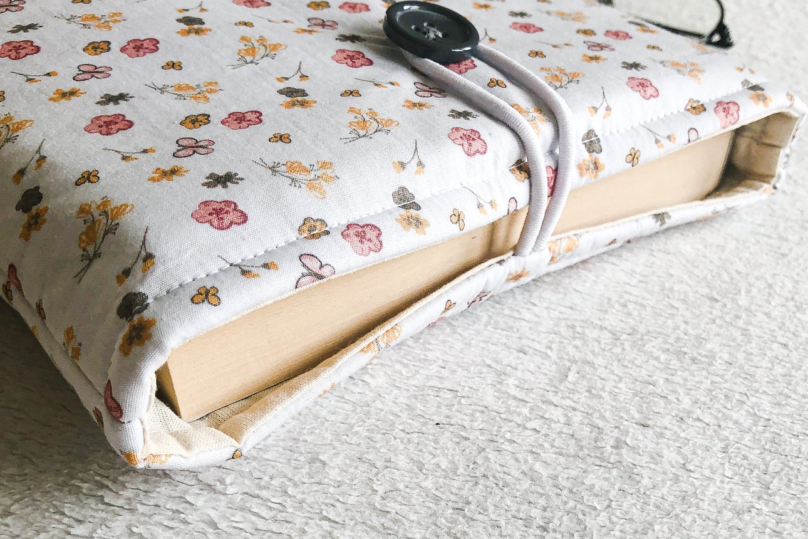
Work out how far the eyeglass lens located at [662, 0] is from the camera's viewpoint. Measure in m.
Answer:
About 0.408 m.
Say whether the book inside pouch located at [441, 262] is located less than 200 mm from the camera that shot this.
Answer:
No.
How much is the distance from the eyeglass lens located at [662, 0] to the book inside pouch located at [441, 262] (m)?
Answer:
About 0.177 m.
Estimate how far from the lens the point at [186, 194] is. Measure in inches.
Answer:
About 9.6 in.
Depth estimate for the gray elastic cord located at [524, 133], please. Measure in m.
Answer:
About 0.276 m.
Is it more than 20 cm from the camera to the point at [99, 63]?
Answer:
Yes.
